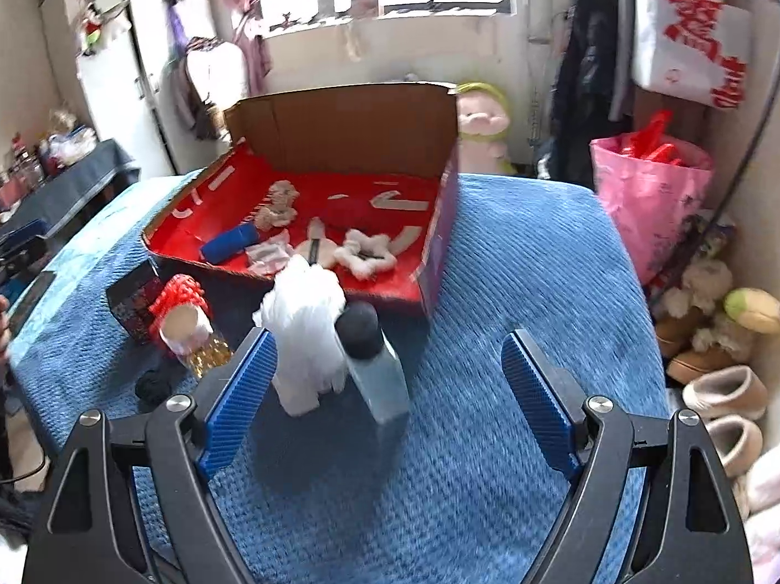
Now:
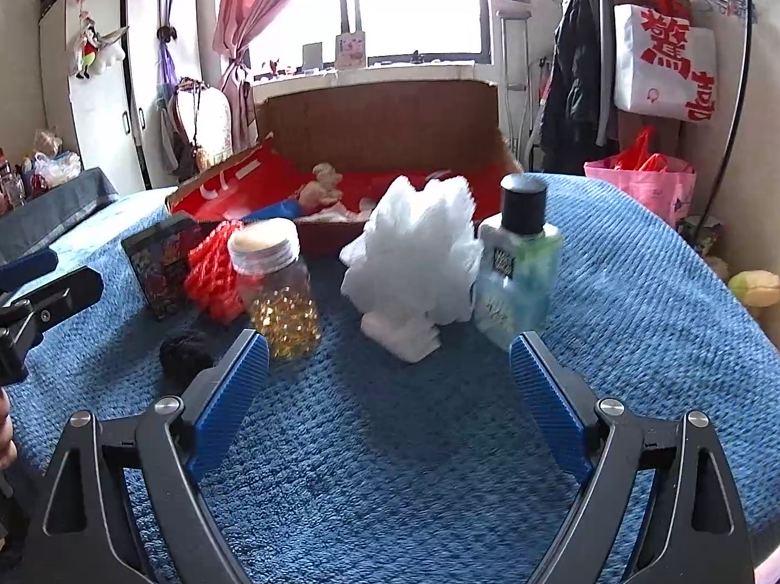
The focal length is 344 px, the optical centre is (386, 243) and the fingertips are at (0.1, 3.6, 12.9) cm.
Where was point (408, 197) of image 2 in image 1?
[284, 298]
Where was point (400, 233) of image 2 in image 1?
[281, 325]
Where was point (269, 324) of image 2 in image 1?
[202, 375]
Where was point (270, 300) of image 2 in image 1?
[205, 352]
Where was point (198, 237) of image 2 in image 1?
[157, 290]
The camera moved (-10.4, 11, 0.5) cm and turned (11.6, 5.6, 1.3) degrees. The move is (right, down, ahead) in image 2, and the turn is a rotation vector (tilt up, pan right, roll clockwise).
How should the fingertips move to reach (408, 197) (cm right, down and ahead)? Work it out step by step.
Same point in image 1: (284, 298)
Lens distortion: small
With the camera's turn undone = (284, 298) rotated by (-11.6, -5.6, -1.3) degrees = (241, 379)
Shift in y = 379 − 197 = 182 px
Pixels from centre = 379 − 243 = 136 px
Depth = (focal length × move down − pixels from centre × move ahead) ÷ shift = (344 × 11 − 136 × 0.5) ÷ 182 = (3784 − 68) ÷ 182 = 3716 ÷ 182 = 20.4 cm
Right of the camera = (x − centre x) × depth ÷ focal length = (408 − 386) × 20.4 ÷ 344 = 1.3 cm
Down from the camera = (y − centre y) × depth ÷ focal length = (197 − 243) × 20.4 ÷ 344 = -2.7 cm
Offset = (right, down, depth) − fingertips = (1.3, -2.7, 20.4) − (0.1, 3.6, 12.9) = (1.2, -6.3, 7.5) cm
Between the fingers? no
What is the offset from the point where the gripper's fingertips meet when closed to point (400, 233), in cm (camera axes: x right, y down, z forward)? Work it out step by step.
Same point in image 1: (281, 325)
Lens distortion: small
With the camera's turn undone = (281, 325) rotated by (-11.6, -5.6, -1.3) degrees = (236, 411)
Shift in y = 411 − 233 = 178 px
Pixels from centre = 411 − 243 = 168 px
Depth = (focal length × move down − pixels from centre × move ahead) ÷ shift = (344 × 11 − 168 × 0.5) ÷ 178 = (3784 − 84) ÷ 178 = 3700 ÷ 178 = 20.8 cm
Right of the camera = (x − centre x) × depth ÷ focal length = (400 − 386) × 20.8 ÷ 344 = 0.8 cm
Down from the camera = (y − centre y) × depth ÷ focal length = (233 − 243) × 20.8 ÷ 344 = -0.6 cm
Offset = (right, down, depth) − fingertips = (0.8, -0.6, 20.8) − (0.1, 3.6, 12.9) = (0.7, -4.2, 7.9) cm
Between the fingers? no
